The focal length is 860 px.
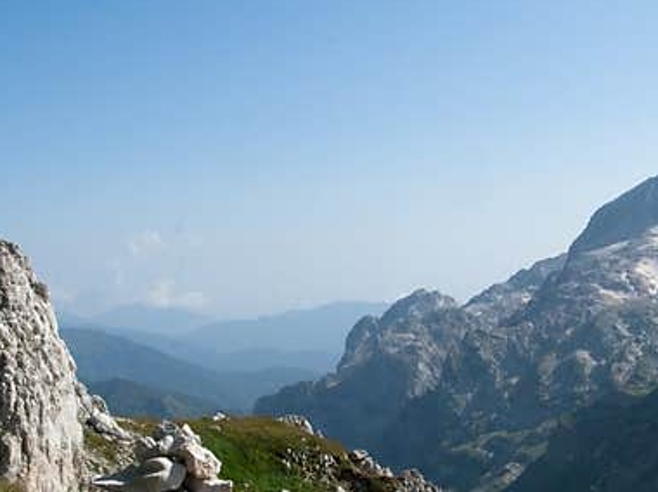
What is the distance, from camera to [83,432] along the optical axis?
55198 millimetres

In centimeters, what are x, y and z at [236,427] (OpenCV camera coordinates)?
(-459, 920, 4274)

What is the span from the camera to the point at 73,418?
4960cm

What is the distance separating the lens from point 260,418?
1805 inches

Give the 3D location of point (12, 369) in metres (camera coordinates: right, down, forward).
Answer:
(-16.57, 6.73, 46.23)

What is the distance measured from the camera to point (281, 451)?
42.1 m

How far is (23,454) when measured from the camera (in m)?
44.9

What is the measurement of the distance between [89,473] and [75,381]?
676 centimetres

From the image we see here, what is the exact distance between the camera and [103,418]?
59.2 metres

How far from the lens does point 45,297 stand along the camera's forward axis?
5312 cm

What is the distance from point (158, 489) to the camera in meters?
12.4

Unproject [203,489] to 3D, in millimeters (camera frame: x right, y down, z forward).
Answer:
(-1882, 3707, 12802)

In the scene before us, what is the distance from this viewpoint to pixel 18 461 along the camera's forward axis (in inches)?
1747
